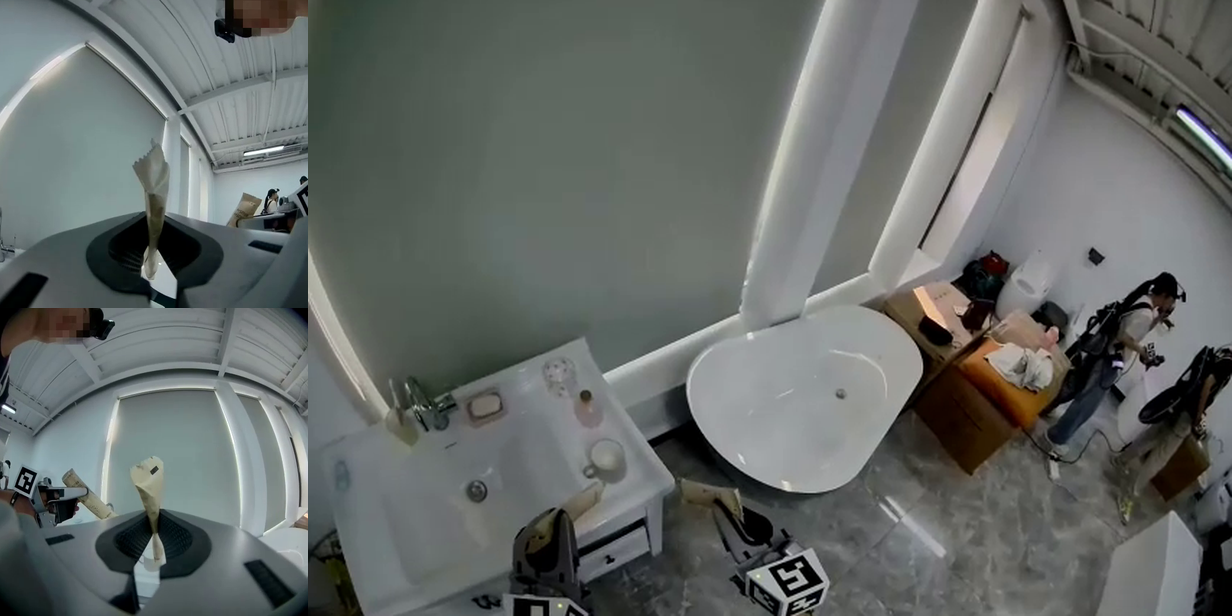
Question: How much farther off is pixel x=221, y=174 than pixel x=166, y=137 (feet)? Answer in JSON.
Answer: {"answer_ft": 7}

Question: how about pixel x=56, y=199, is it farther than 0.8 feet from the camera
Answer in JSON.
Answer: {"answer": true}

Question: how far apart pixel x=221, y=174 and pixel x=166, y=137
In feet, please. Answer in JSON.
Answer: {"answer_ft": 11}

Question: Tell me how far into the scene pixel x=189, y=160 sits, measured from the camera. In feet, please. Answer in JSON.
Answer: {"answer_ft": 8}

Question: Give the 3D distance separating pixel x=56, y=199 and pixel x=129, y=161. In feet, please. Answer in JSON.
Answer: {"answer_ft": 2}

